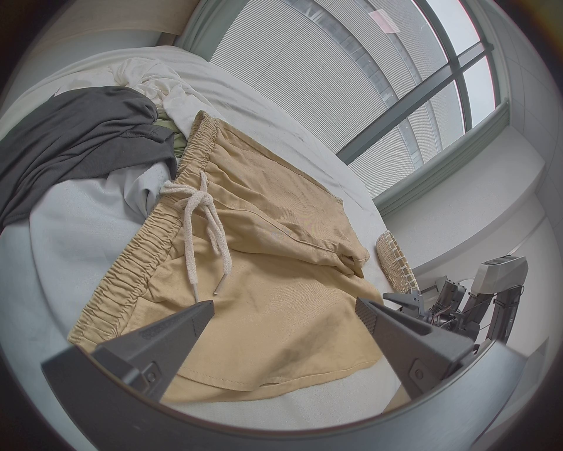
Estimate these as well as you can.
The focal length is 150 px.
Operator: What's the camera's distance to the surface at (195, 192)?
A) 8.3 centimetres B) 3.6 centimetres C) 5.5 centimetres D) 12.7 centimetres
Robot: D
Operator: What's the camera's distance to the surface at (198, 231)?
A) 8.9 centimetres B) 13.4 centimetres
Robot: B
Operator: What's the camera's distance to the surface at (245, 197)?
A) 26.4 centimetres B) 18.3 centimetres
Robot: B
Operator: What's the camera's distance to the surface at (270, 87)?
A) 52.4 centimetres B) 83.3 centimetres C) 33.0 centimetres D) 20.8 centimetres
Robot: B
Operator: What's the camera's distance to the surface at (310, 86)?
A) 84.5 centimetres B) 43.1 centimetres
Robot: A
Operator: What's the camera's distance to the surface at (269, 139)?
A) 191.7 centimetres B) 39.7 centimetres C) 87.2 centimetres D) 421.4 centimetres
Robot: B
